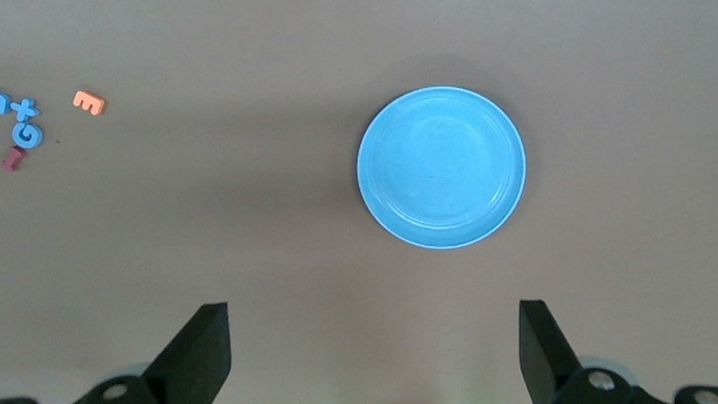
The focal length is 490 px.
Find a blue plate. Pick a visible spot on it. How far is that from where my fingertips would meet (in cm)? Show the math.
Where the fingertips would meet: at (374, 310), depth ≈ 16.4 cm
Blue plate: at (442, 153), depth ≈ 59.2 cm
Forward = object depth - fingertip depth = 59.2 - 16.4 = 42.8 cm
Right of the fingertips ≈ 5.4 cm
Down from the fingertips ≈ -3.3 cm
Straight-line distance = sqrt(forward^2 + right^2 + down^2) = sqrt(42.8^2 + 5.4^2 + (-3.3)^2) = 43.3 cm
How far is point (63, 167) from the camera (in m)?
0.617
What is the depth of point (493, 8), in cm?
56.1
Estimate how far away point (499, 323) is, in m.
0.638
